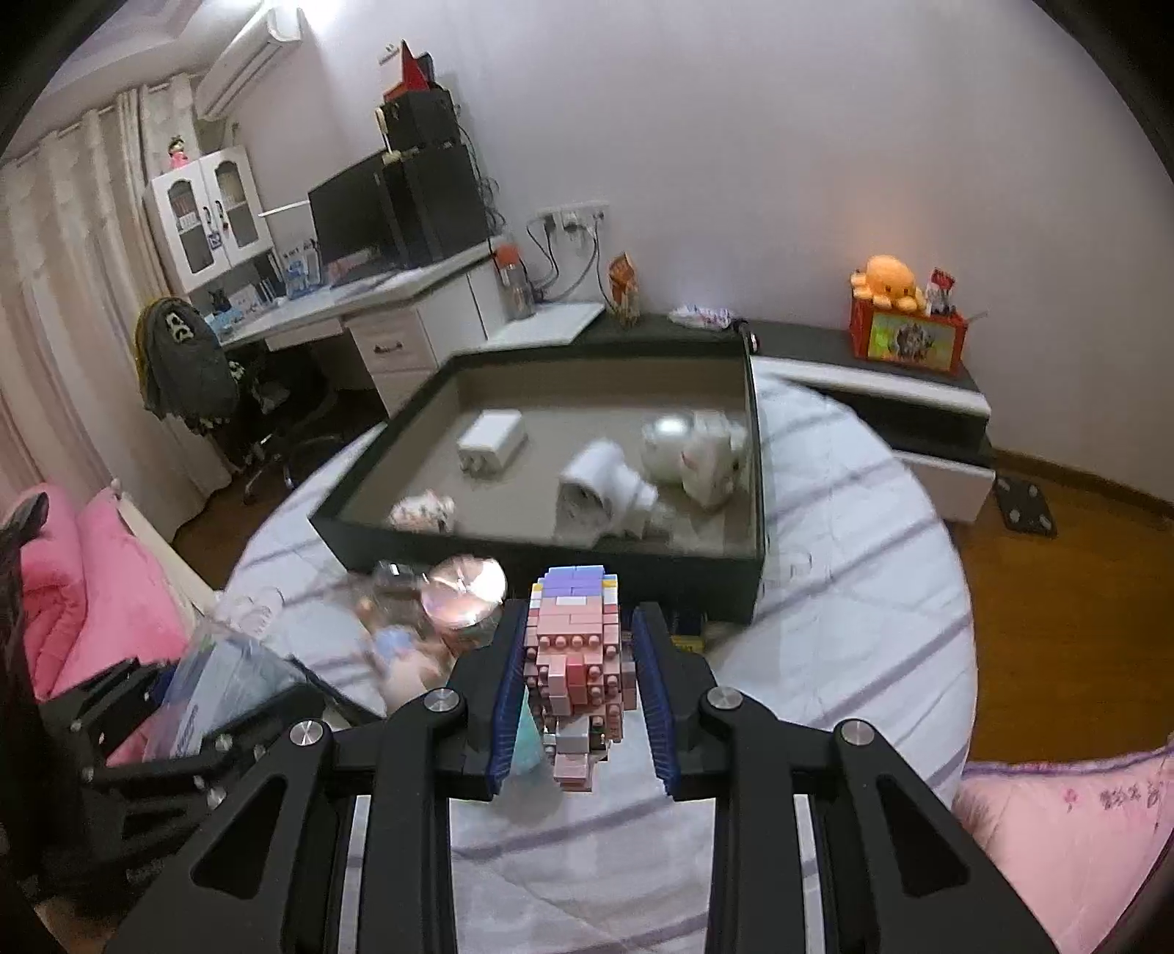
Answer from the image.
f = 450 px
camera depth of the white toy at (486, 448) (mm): 338
